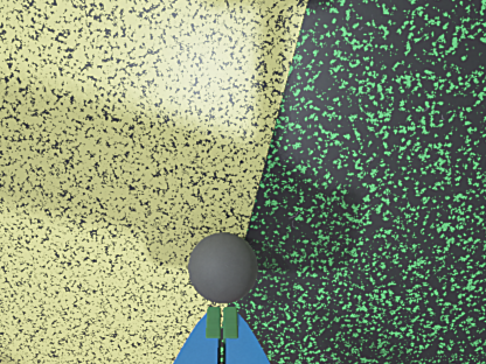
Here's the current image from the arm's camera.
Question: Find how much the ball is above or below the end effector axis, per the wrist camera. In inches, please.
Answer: 0.3 inches up

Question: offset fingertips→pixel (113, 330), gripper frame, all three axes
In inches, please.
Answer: 3.0 inches left, 2.9 inches down and 2.9 inches forward

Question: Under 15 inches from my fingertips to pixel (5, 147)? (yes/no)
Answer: Yes

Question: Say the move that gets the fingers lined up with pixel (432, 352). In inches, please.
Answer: 5.7 inches right and 3.3 inches down

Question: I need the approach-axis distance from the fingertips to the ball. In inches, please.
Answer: 1.2 inches

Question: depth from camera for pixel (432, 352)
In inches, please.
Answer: 10.3 inches

